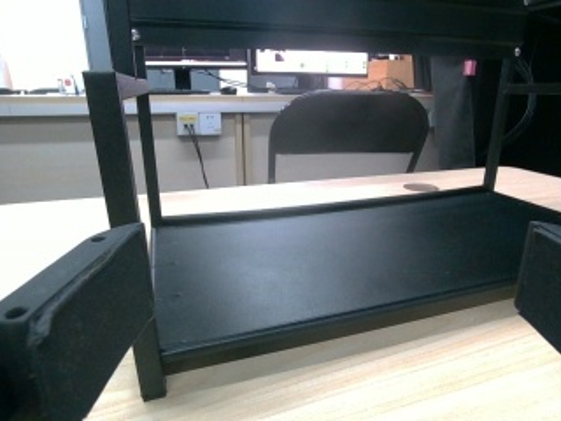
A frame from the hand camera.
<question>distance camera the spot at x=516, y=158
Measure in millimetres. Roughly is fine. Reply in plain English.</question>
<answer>1479 millimetres or so.</answer>
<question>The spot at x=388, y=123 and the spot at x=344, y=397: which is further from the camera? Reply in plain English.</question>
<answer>Farther: the spot at x=388, y=123</answer>
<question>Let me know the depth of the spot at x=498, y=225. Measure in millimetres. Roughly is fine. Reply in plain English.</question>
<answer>391 millimetres.</answer>
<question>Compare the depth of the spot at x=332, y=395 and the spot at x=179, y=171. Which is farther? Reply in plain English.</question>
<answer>That's the spot at x=179, y=171.</answer>
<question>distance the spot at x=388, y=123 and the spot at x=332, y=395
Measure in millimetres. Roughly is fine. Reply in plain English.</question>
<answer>Estimated: 1044 millimetres.</answer>
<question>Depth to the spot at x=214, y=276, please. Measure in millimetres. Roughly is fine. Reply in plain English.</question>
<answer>Somewhere near 292 millimetres.</answer>
